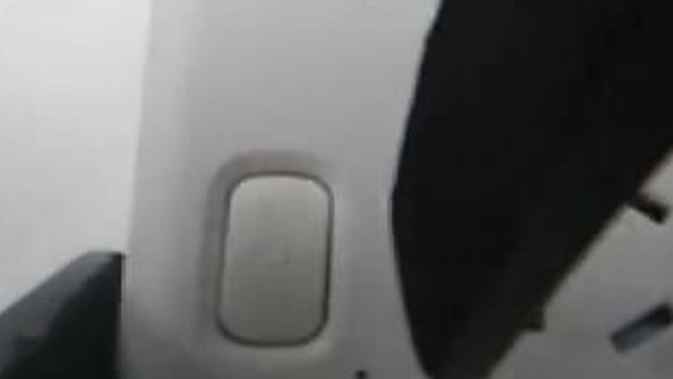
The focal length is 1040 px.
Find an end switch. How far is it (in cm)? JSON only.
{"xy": [275, 256], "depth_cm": 10.6}
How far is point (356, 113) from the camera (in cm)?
11.0
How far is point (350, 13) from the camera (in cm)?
11.3
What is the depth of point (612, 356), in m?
0.105
